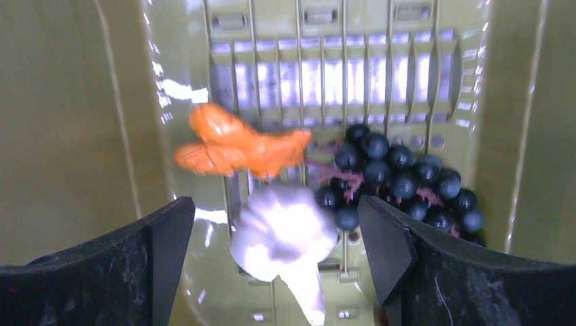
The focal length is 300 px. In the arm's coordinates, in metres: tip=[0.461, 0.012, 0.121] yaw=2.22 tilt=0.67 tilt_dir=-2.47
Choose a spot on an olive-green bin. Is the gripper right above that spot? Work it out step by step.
Olive-green bin: at (449, 71)
Going straight down, the gripper lands at: (281, 173)
Gap right in the picture ≈ 0.123 m
Gap up in the picture ≈ 0.071 m
Picture right, in the arm's axes = (cos(yaw), sin(yaw)) = (cos(2.22), sin(2.22)) = (-0.605, 0.797)
Picture up, in the arm's axes = (-sin(yaw), cos(yaw)) = (-0.797, -0.605)
Move = gap right * picture right + gap up * picture up = 0.123 * (-0.605, 0.797) + 0.071 * (-0.797, -0.605) = (-0.131, 0.055) m
Goal = tip + move = (0.461, 0.012) + (-0.131, 0.055) = (0.330, 0.067) m
Distance to move = sqrt((-0.131)^2 + 0.055^2) = 0.142 m
Lined up (within 0.02 m)? 0.142 >= 0.02, so no
